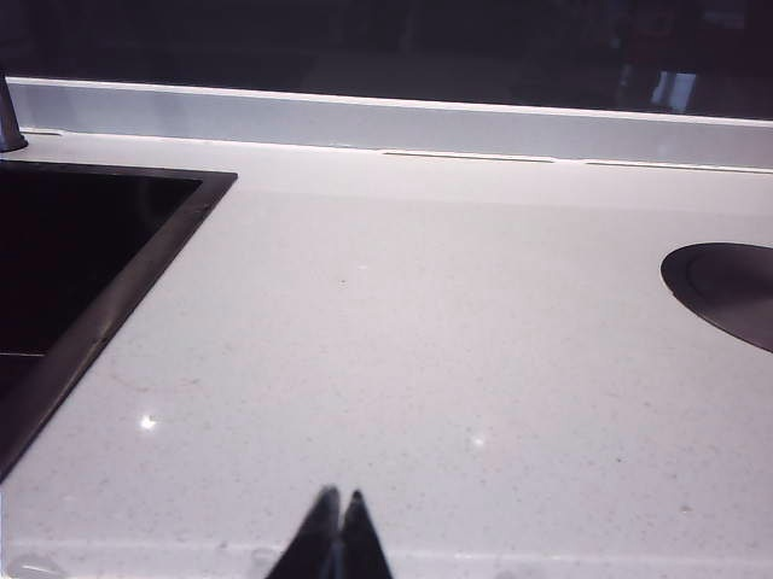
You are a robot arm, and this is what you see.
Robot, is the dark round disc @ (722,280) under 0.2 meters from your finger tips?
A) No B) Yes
A)
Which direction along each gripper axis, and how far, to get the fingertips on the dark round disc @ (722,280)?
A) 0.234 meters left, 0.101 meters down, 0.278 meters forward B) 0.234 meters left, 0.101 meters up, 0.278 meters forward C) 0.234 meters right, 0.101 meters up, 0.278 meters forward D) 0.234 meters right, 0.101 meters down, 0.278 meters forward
D)
